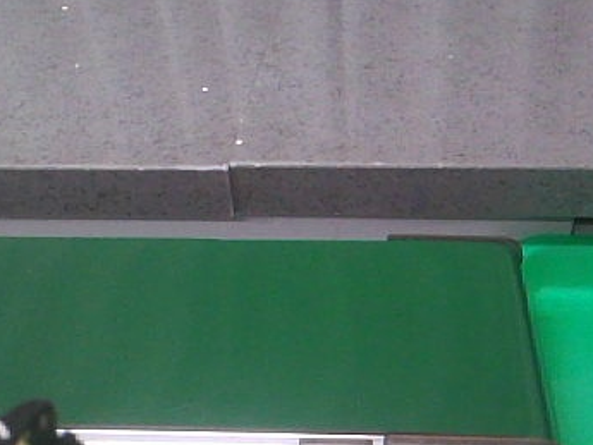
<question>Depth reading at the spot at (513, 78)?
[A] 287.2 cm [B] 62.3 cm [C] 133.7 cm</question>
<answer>B</answer>
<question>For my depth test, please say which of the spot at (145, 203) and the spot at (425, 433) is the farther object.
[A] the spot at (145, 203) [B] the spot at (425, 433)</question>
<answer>A</answer>
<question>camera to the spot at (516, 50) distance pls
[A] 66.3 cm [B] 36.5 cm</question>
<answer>A</answer>
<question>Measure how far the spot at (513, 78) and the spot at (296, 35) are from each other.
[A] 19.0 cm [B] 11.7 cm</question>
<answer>A</answer>
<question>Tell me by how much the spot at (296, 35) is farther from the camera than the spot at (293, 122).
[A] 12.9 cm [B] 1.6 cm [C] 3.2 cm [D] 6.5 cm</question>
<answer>A</answer>
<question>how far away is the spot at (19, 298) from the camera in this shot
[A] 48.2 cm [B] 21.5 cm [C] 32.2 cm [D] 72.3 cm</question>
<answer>A</answer>
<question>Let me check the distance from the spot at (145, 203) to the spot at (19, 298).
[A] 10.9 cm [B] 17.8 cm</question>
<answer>A</answer>
